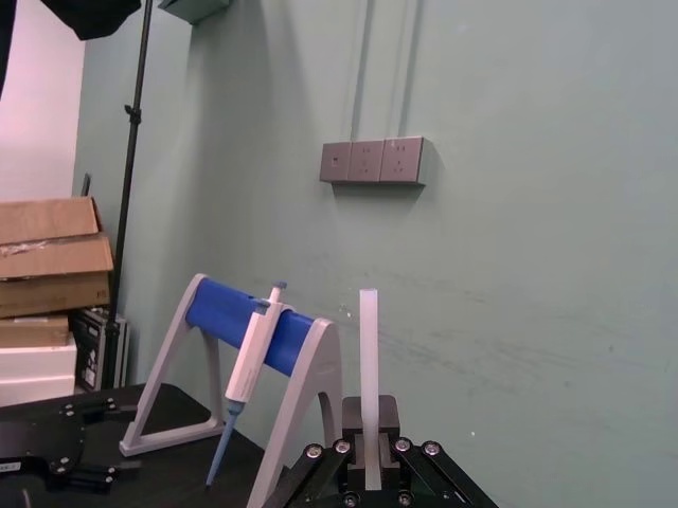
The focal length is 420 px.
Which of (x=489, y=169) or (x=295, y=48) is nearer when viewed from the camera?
(x=489, y=169)

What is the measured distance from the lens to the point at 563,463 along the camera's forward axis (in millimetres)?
625

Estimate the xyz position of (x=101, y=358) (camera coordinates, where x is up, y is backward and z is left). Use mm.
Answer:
(-368, -1560, 912)

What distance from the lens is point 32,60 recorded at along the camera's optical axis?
2050 millimetres

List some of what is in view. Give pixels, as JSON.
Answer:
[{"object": "stirring rod", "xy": [369, 348]}]

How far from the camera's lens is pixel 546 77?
66.4cm

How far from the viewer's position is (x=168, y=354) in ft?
2.03

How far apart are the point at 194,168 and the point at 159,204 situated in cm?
26.3

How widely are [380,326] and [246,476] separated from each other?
1.250ft

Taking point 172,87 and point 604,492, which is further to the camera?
point 172,87

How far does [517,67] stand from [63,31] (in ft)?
7.81

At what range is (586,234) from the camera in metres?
0.62

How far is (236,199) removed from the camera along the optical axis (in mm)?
1207

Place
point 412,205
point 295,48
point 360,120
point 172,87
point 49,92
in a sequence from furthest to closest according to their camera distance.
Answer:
point 49,92
point 172,87
point 295,48
point 360,120
point 412,205

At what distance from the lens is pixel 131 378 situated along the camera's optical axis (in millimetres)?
1636

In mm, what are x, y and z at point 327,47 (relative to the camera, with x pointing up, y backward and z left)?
(509, -986, 36)

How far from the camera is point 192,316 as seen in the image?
620 mm

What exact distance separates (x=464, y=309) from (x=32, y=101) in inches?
94.38
